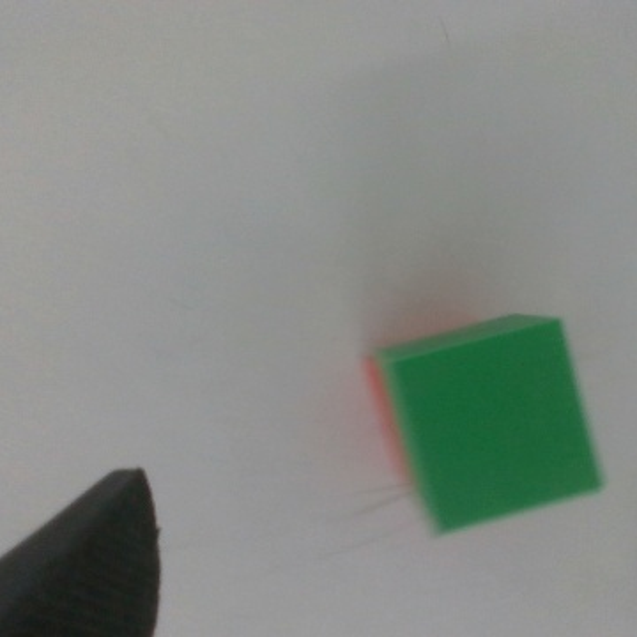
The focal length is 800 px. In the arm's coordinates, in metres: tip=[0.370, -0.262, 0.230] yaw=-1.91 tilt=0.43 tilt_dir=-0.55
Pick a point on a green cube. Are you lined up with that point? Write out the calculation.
Green cube: at (494, 422)
Where the gripper would land: (355, 415)
Gap right in the image ≈ 0.031 m
Gap up in the image ≈ 0.006 m
Image right, in the arm's axes = (cos(yaw), sin(yaw)) = (cos(-1.91), sin(-1.91)) = (-0.333, -0.943)
Image up, in the arm's axes = (-sin(yaw), cos(yaw)) = (0.943, -0.333)
Move = gap right × image right + gap up × image up = 0.031 × (-0.333, -0.943) + 0.006 × (0.943, -0.333) = (-0.005, -0.031) m
Target = tip + move = (0.370, -0.262) + (-0.005, -0.031) = (0.365, -0.293) m
Length of the move = √((-0.005)² + (-0.031)²) = 0.031 m
Lined up (within 0.02 m)? 0.031 ≥ 0.02, so no
